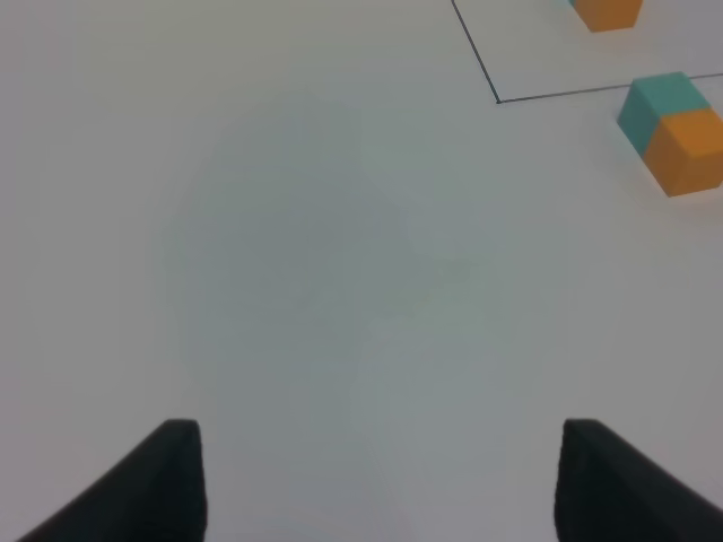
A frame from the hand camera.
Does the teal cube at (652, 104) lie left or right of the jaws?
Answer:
right
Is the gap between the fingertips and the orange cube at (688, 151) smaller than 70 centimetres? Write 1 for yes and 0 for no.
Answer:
1
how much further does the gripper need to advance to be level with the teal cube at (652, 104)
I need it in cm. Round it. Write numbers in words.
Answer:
thirty-nine centimetres
